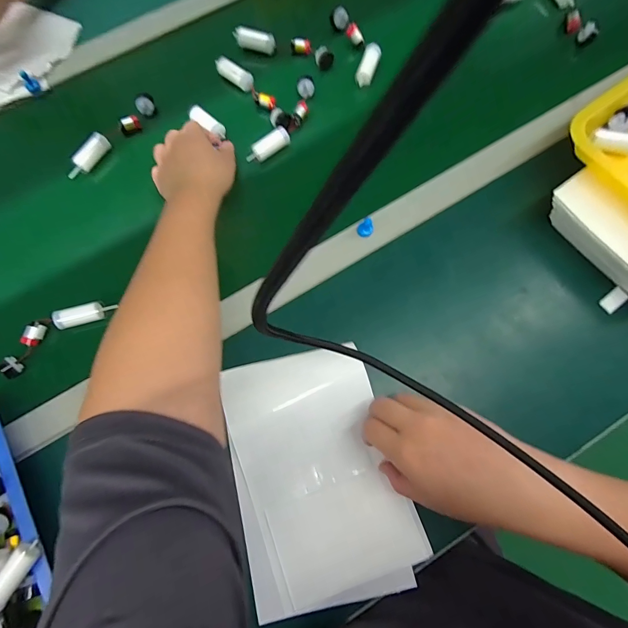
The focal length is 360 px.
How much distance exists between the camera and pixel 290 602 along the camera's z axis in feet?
1.070

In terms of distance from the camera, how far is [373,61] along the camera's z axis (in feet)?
1.650

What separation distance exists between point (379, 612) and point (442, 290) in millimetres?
329

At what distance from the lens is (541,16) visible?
22.42 inches

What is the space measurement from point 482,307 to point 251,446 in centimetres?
29.9

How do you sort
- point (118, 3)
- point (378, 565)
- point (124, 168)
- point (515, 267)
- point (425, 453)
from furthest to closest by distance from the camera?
point (118, 3) → point (124, 168) → point (515, 267) → point (378, 565) → point (425, 453)

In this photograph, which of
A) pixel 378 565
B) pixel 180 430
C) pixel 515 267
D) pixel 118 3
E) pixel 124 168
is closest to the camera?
pixel 180 430

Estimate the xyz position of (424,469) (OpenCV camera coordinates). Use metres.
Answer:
(0.087, 0.124, 0.285)

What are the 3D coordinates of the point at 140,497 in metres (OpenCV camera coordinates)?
(-0.085, 0.090, 0.170)

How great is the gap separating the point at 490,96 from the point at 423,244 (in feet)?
1.177

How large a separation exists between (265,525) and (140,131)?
0.516 metres

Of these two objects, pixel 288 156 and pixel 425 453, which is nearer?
pixel 425 453

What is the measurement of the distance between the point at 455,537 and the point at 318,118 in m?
0.529

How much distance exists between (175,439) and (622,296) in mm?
483

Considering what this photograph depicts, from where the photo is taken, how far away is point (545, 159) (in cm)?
43.0

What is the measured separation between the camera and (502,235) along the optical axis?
43.6cm

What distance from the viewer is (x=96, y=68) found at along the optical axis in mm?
522

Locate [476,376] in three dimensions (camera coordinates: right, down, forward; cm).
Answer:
(17.8, 7.0, 40.2)

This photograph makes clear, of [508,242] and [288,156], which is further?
[288,156]

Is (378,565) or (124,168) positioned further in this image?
(124,168)

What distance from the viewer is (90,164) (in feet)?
1.520

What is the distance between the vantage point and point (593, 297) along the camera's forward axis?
1.398 ft

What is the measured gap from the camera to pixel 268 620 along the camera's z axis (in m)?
0.322
